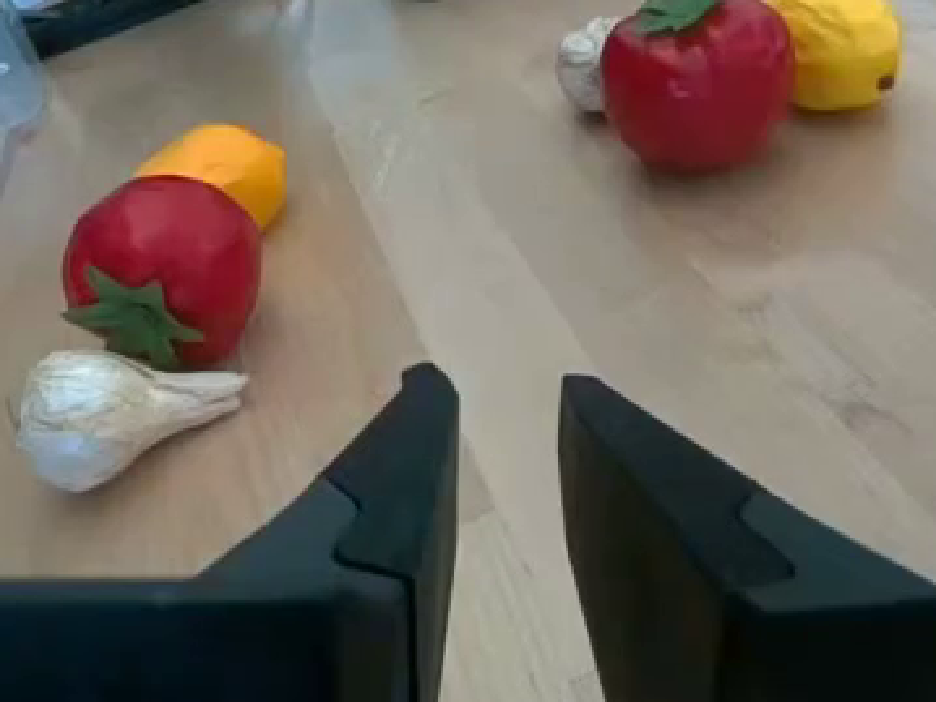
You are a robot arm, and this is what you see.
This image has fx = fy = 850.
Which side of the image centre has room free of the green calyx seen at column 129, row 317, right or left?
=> Right.
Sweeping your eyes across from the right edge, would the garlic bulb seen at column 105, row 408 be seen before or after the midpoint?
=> After.
